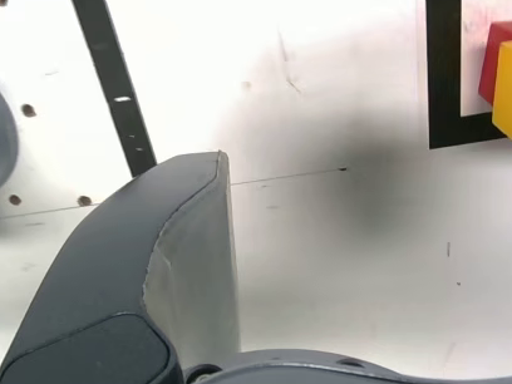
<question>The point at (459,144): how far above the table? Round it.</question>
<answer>Approximately 0 centimetres</answer>
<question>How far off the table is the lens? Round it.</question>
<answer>Approximately 29 centimetres</answer>
